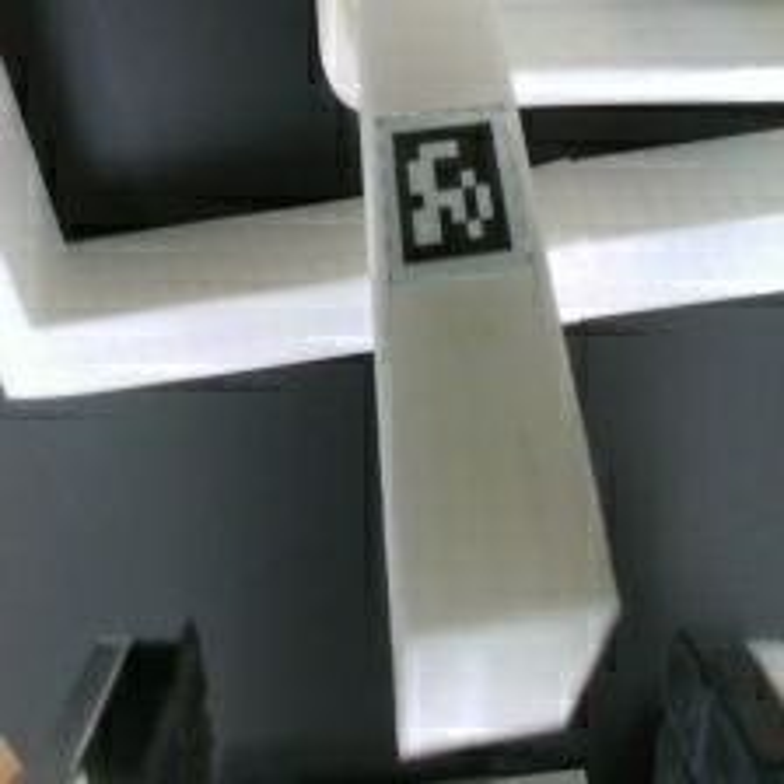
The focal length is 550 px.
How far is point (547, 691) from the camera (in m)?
0.085
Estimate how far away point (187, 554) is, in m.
0.312
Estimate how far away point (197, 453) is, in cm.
28.0
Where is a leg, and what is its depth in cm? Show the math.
Pixel: (474, 456)
Opposite edges: (374, 380), (570, 368)
Apparent size = sqrt((570 - 374)**2 + (380 - 368)**2) = 196 px
True size ~ 3.2 cm
Depth = focal length * true size / apparent size = 550 * 3.2 / 196 = 9.0 cm
